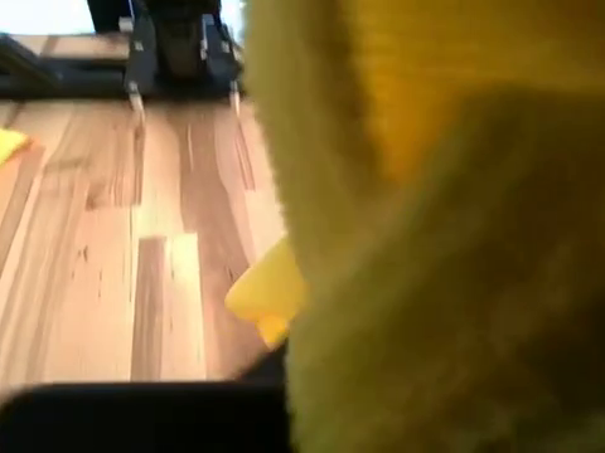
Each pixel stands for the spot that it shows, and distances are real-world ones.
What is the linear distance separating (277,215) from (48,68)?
1.025 ft

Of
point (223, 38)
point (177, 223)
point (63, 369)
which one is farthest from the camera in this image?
point (223, 38)

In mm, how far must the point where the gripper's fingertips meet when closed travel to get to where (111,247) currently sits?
283

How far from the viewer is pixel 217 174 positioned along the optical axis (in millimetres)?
409

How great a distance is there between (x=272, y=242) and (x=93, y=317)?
13.9 centimetres

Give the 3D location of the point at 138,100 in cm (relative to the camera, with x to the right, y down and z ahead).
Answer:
(-18.1, -14.1, 47.4)

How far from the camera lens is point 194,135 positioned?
453mm

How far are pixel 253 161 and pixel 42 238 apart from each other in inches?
7.59

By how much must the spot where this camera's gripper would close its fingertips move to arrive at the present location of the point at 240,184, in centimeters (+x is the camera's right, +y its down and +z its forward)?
(-8.0, -5.9, 29.3)

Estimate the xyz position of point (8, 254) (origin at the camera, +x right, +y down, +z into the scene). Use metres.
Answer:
(-0.216, 0.021, 0.323)

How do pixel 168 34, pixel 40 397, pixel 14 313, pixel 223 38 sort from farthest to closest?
pixel 223 38, pixel 168 34, pixel 14 313, pixel 40 397

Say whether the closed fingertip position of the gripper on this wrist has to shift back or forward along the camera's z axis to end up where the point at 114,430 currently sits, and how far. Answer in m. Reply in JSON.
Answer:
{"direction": "back", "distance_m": 0.070}

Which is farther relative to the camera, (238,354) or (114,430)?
(238,354)

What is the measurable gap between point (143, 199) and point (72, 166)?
83mm

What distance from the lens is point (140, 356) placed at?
27.1 cm

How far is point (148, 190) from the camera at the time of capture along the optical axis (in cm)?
38.4

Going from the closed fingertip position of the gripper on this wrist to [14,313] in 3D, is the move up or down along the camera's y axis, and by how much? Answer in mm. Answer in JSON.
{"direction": "down", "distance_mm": 39}

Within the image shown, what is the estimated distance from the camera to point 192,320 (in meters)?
0.292

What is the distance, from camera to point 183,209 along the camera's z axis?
37.0 centimetres

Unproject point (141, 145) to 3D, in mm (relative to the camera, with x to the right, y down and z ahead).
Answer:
(-161, -82, 432)

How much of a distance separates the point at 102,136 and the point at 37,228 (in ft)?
0.438

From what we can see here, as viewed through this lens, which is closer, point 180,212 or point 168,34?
point 180,212

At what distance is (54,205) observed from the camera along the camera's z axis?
0.363 meters

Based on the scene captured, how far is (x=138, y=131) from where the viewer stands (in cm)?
44.9

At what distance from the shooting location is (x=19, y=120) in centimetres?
44.6

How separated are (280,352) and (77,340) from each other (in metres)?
0.258

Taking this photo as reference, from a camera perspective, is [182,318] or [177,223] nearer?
[182,318]
